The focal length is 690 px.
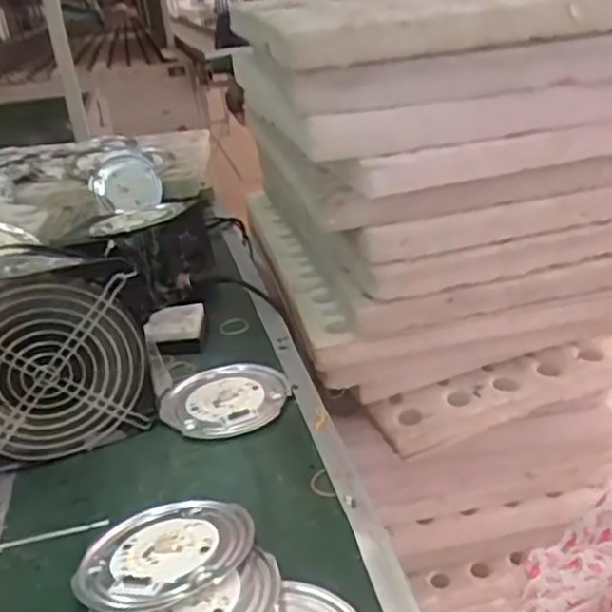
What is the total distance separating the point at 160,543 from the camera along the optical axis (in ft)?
1.377

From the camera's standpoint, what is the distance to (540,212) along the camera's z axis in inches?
27.61

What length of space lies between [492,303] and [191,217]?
1.141ft

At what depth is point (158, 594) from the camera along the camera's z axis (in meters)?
0.381

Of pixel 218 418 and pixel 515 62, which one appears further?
pixel 515 62

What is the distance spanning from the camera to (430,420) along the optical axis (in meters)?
0.774

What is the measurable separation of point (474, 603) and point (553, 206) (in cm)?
59.5

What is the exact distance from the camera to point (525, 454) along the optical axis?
90.2cm

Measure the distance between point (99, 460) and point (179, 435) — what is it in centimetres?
6.4

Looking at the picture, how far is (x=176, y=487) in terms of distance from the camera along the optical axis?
0.491 meters

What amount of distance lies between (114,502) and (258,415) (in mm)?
131

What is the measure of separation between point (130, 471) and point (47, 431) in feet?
0.230

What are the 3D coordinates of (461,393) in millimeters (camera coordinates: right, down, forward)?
(180, 102, 803)

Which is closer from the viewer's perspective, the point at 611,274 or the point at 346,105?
the point at 346,105

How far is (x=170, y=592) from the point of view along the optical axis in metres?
0.380

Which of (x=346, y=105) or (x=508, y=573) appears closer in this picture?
(x=346, y=105)

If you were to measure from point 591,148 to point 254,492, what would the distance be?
471mm

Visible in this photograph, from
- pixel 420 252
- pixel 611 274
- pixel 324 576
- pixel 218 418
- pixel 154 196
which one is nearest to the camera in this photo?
pixel 324 576

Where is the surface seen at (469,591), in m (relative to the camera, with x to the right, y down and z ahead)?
(0.233, 0.405, 0.978)

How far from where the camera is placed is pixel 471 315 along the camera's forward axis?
72.8 cm

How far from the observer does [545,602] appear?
272 mm

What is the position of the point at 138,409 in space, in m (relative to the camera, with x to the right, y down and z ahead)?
(-0.133, 0.082, 0.549)

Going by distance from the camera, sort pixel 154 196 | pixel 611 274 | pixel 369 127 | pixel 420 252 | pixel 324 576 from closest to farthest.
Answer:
1. pixel 324 576
2. pixel 369 127
3. pixel 420 252
4. pixel 611 274
5. pixel 154 196
